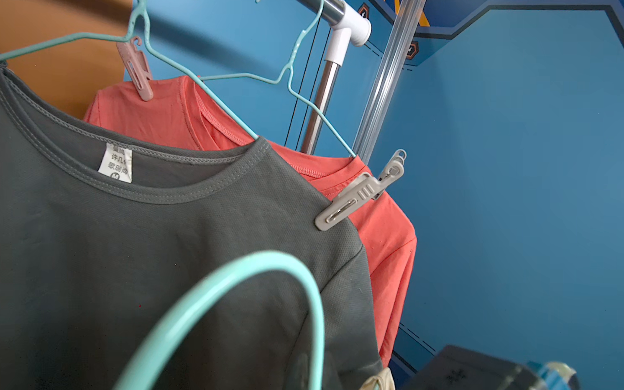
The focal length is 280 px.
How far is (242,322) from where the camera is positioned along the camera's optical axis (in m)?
0.238

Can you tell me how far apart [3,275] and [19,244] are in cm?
3.0

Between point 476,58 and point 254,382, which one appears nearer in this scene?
point 254,382

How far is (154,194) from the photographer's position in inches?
8.86

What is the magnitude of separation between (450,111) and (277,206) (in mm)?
607

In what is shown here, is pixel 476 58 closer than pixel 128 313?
No

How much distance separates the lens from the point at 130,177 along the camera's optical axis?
0.759ft

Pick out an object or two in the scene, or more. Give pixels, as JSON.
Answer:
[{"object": "teal wire hanger", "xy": [269, 261]}]

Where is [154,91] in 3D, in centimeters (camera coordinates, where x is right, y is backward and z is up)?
(-17.3, -31.6, 10.6)

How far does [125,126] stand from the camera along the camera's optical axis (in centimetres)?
32.5

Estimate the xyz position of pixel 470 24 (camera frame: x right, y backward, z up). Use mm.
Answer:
(360, -650, 360)

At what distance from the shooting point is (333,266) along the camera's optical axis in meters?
0.223

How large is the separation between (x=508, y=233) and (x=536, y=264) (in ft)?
0.233

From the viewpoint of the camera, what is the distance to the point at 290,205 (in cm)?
22.1

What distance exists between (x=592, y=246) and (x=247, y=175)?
62.8 centimetres

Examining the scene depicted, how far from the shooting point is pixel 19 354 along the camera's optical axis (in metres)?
0.261

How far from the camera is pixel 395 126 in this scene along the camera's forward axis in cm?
76.9

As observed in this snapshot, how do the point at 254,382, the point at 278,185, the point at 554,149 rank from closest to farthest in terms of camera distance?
the point at 278,185 → the point at 254,382 → the point at 554,149
